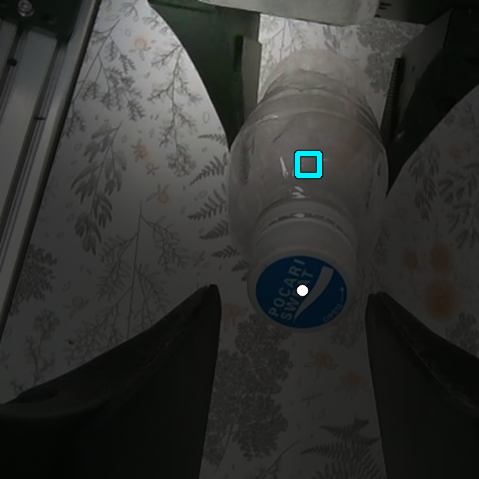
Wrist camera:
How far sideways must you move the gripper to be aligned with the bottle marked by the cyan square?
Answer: Right 0.005 m
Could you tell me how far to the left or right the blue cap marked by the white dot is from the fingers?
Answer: Right 0.003 m
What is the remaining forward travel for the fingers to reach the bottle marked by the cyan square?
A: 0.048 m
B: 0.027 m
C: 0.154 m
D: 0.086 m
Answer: A
